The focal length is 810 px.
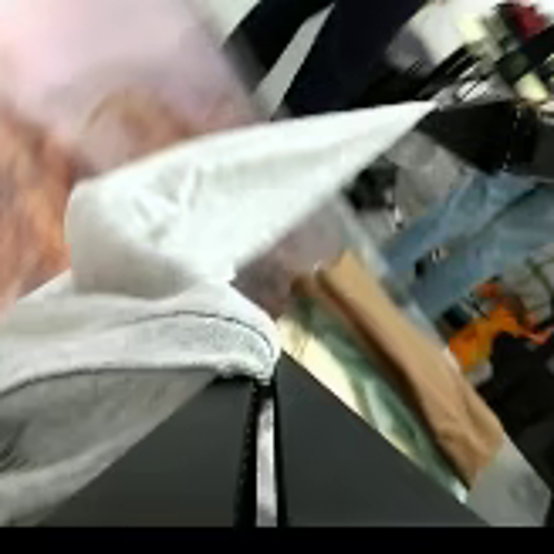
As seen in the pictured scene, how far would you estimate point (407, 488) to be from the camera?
0.12 metres

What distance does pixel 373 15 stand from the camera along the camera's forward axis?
201.2cm

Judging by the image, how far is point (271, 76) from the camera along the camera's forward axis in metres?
2.29

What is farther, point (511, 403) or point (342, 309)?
point (511, 403)

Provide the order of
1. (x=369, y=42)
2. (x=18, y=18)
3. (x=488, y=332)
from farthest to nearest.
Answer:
1. (x=488, y=332)
2. (x=369, y=42)
3. (x=18, y=18)

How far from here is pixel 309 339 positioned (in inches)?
38.74

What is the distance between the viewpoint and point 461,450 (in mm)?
986

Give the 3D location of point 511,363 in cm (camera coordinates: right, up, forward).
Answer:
(62.9, -23.1, 219.6)

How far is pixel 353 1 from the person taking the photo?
201.7cm

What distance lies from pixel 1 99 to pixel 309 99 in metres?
1.39

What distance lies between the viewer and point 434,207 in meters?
2.44

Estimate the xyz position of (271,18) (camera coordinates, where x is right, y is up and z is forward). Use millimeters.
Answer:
(-14, 706, 2196)

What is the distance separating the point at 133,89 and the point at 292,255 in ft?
1.01

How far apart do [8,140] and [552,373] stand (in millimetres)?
1618

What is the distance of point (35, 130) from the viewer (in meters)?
0.88

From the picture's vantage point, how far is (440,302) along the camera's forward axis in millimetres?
2463

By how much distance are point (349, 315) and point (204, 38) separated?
1.810 ft

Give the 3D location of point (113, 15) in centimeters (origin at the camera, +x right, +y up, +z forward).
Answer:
(-22.5, 36.0, 110.2)

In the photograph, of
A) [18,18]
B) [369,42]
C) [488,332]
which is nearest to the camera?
[18,18]

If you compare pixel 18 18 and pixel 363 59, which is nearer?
pixel 18 18

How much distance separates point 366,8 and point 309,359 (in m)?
1.31

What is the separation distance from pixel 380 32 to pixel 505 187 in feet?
1.94

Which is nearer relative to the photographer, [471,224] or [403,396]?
[403,396]
